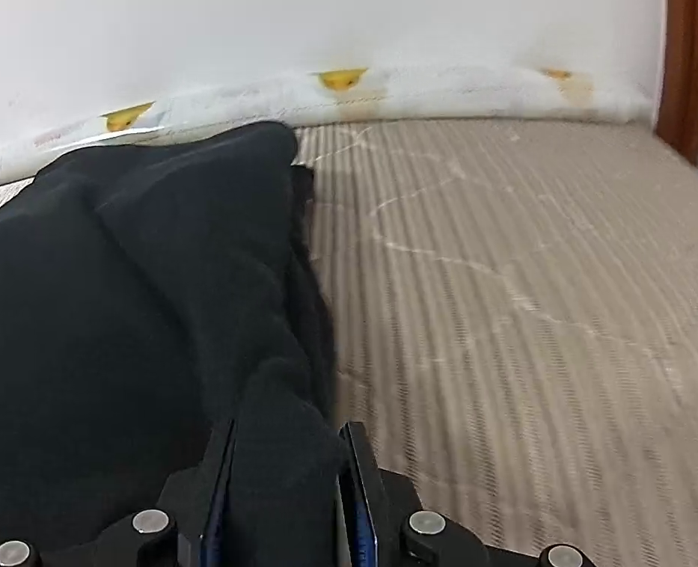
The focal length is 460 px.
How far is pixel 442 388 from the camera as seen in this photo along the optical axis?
0.216 meters

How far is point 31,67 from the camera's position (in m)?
0.445

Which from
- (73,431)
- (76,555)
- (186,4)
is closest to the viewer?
(76,555)

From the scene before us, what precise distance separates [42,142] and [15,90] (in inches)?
4.03

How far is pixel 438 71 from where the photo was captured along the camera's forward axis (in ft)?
1.540

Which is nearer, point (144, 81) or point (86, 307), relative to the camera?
point (86, 307)

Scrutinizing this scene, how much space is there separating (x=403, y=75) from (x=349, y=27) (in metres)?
0.084

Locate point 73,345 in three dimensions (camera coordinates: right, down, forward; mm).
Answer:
(-117, 26, 172)

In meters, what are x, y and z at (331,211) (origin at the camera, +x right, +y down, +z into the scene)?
(-0.012, -0.052, 0.336)

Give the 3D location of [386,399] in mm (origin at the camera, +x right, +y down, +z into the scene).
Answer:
(18, 53, 212)

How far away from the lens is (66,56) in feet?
1.461

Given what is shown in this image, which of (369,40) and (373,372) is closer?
(373,372)

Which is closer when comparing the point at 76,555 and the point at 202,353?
the point at 76,555

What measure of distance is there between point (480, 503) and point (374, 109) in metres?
0.390

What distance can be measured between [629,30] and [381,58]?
33.7cm

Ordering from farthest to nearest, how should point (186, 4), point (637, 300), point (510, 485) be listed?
point (186, 4)
point (637, 300)
point (510, 485)

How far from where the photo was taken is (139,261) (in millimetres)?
214

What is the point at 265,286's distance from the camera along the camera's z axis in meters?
0.195

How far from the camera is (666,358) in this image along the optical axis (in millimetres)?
218

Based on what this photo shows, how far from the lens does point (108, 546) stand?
0.205ft

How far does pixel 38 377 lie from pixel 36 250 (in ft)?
0.291

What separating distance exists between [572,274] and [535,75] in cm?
30.5

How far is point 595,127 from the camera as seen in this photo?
1.506 ft
